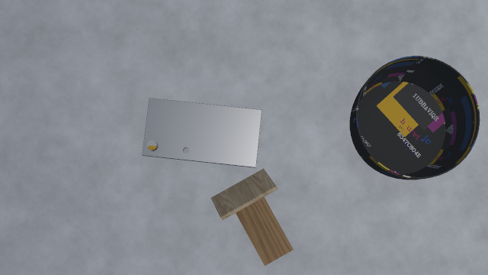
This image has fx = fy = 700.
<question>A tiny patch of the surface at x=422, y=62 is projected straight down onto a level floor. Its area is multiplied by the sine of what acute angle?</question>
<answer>1 degree</answer>
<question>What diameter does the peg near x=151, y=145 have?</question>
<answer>1.6 centimetres</answer>
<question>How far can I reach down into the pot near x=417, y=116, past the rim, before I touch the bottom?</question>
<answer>12.5 centimetres</answer>
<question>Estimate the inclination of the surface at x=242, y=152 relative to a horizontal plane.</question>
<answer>0 degrees</answer>
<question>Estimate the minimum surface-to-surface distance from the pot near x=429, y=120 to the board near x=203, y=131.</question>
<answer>14.2 centimetres</answer>
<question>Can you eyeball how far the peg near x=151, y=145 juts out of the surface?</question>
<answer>1.7 centimetres</answer>
